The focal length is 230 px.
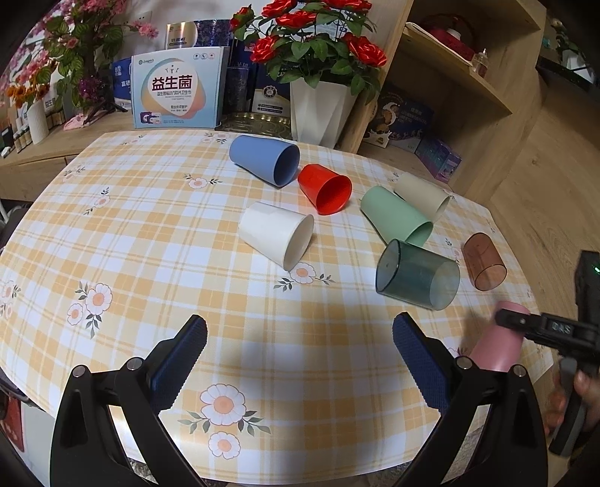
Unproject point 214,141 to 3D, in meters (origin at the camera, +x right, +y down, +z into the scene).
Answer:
(-0.180, -0.231, 0.432)

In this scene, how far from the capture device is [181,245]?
249 mm

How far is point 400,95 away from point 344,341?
0.727 m

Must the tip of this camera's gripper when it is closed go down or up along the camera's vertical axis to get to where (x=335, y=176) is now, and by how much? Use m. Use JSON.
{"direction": "up", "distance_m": 0.135}

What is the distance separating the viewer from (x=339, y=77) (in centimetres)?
36.7

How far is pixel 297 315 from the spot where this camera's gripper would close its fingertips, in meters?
0.103

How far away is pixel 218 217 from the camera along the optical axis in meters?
0.291

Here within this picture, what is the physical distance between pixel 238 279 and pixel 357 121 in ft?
1.487

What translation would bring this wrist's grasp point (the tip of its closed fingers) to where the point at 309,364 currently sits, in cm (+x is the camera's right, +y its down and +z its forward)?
(1.1, 7.3, 6.6)

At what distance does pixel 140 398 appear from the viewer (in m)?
0.046

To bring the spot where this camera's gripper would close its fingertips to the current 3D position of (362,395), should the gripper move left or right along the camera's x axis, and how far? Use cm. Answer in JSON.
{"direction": "right", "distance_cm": 6.2}

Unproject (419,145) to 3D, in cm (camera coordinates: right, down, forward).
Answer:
(47.1, -40.5, 74.9)

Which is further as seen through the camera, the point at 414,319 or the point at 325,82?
the point at 325,82

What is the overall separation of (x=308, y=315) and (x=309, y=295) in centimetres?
2.5

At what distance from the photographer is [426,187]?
38.1cm

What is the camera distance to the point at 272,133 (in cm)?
57.9

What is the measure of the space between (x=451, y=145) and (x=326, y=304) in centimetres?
78.8

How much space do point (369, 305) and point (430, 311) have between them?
98 millimetres

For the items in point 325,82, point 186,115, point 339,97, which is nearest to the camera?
point 325,82

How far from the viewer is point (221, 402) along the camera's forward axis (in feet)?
0.510

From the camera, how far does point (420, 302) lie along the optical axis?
9.66 inches

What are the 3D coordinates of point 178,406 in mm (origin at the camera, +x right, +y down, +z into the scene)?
(-102, 133, 142)

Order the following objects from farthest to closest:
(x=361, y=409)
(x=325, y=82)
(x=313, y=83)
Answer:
(x=325, y=82)
(x=313, y=83)
(x=361, y=409)

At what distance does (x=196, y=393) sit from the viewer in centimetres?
15.4

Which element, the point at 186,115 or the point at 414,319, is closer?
the point at 414,319

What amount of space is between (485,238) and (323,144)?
0.429 meters

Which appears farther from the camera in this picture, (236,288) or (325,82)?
(325,82)
